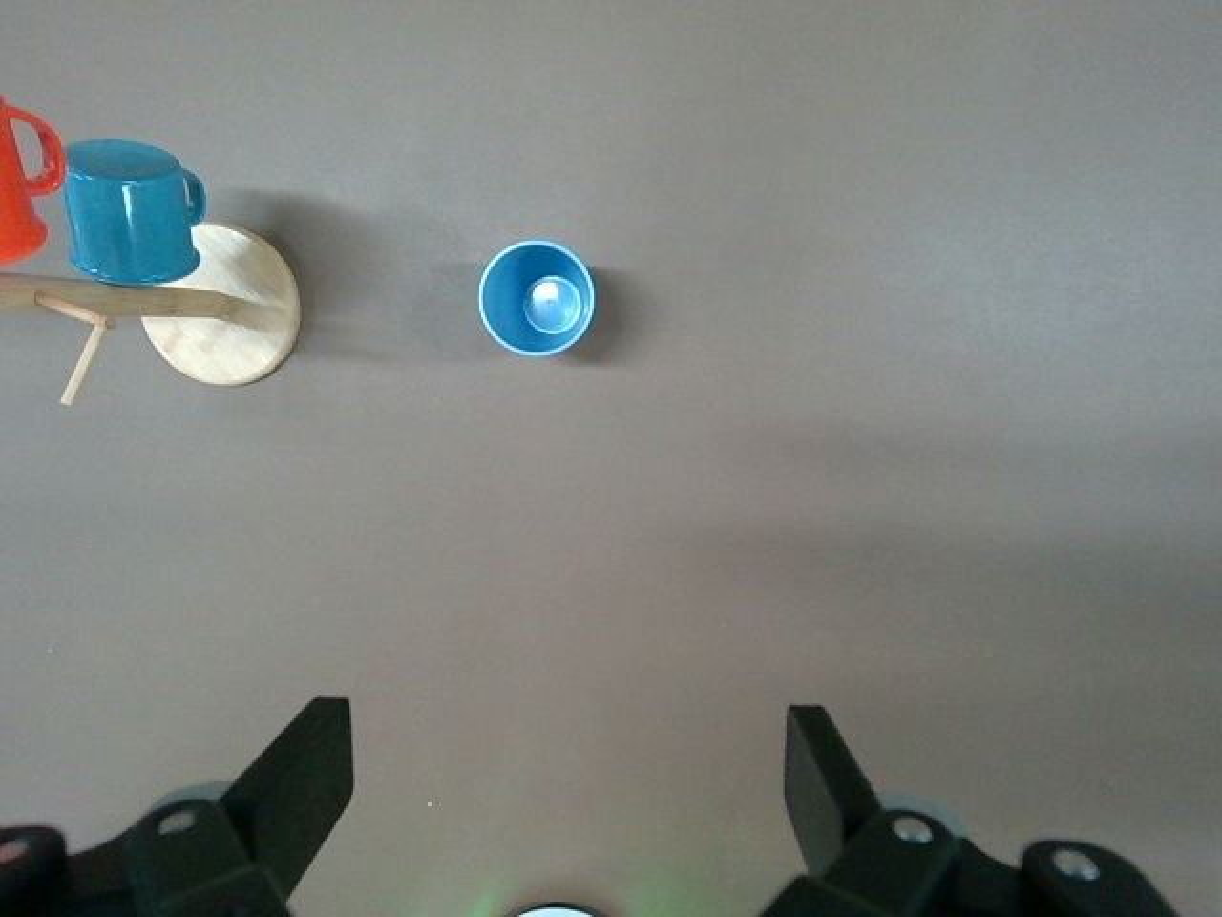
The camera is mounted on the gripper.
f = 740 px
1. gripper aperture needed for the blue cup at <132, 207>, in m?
approx. 0.087 m
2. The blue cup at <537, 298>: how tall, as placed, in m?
approx. 0.080 m
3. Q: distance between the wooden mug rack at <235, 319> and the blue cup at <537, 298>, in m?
approx. 0.248 m
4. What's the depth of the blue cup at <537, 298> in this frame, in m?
approx. 0.600 m
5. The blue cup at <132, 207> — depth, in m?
approx. 0.452 m
